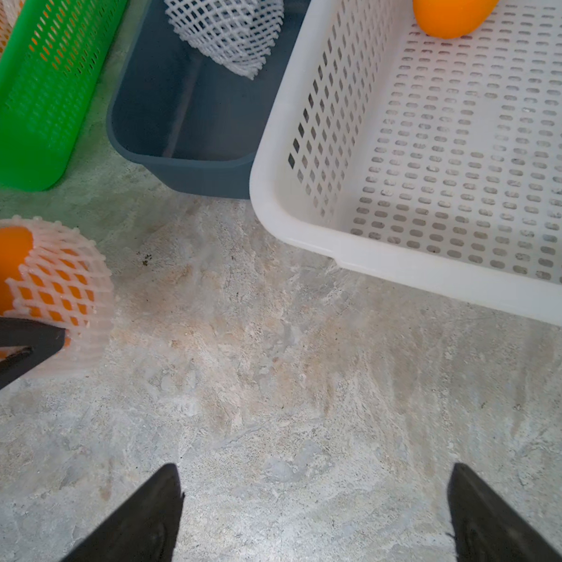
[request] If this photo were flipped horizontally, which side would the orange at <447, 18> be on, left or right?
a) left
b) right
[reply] a
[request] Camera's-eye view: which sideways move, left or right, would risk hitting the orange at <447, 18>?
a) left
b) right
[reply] b
